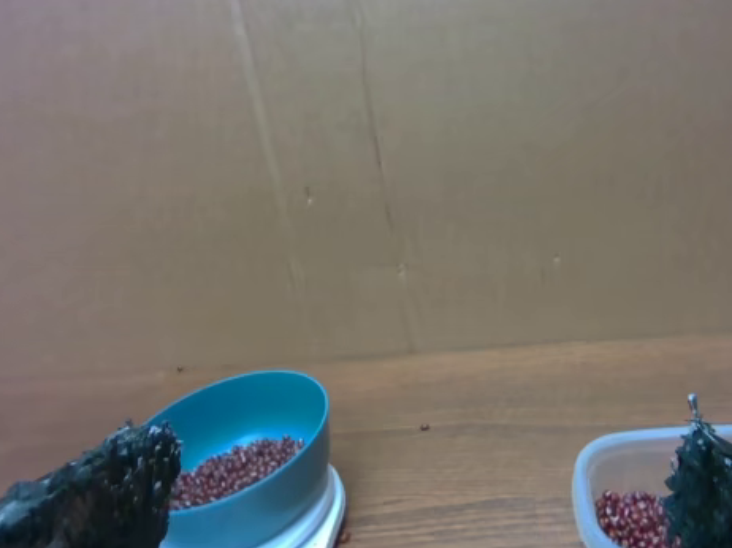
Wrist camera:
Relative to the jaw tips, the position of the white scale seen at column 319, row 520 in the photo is lower.
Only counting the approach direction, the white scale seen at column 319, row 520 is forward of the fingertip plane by 20.4 cm.
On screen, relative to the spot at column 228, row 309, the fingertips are lower.
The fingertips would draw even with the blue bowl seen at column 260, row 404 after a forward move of 30.9 cm.
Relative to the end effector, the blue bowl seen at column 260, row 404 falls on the left.
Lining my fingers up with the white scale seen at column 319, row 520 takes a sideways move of 8.6 cm to the left.
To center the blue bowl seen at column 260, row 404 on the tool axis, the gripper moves 16.0 cm to the left and 24.4 cm down.
